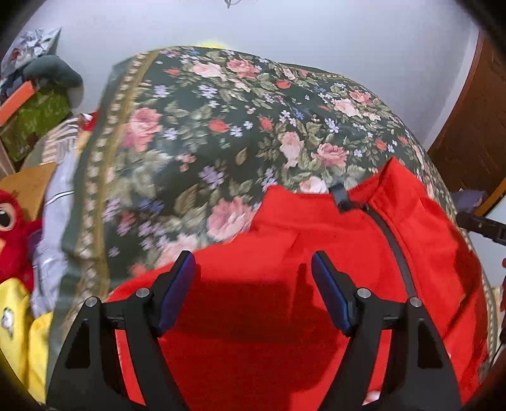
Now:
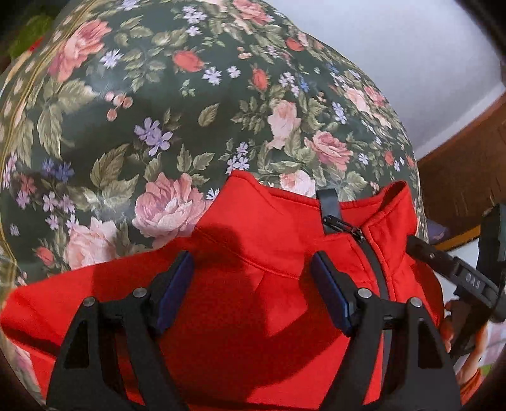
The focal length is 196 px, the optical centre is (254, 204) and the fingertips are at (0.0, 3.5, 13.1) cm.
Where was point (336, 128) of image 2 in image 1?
[332, 138]
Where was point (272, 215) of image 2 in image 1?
[299, 210]
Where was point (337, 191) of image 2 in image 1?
[343, 183]
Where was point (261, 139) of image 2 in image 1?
[279, 163]
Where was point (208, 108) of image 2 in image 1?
[240, 152]
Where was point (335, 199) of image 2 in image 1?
[343, 189]
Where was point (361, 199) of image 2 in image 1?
[362, 183]
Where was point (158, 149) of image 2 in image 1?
[216, 184]
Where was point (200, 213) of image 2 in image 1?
[251, 219]
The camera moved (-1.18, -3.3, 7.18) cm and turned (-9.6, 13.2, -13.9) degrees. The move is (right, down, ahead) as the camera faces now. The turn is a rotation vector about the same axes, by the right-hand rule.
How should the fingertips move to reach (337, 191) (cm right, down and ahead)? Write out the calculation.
In image 1: (343, 183)
Lens distortion: too large to triangulate
Depth ≈ 17.1 cm
Right of the camera ≈ 7.8 cm
Down from the camera ≈ -1.3 cm
From the fingertips = (right, down, depth) - fingertips = (7.8, -1.3, 17.1) - (0.0, 3.5, 13.1) = (7.8, -4.8, 4.0) cm
Would closing now pinch that exact spot? no
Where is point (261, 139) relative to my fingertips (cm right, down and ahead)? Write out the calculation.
In image 1: (279, 163)
Lens distortion: too large to triangulate
Depth ≈ 15.9 cm
Right of the camera ≈ 0.6 cm
Down from the camera ≈ -5.5 cm
From the fingertips = (right, down, depth) - fingertips = (0.6, -5.5, 15.9) - (0.0, 3.5, 13.1) = (0.6, -9.0, 2.8) cm
Would closing now pinch that exact spot? no
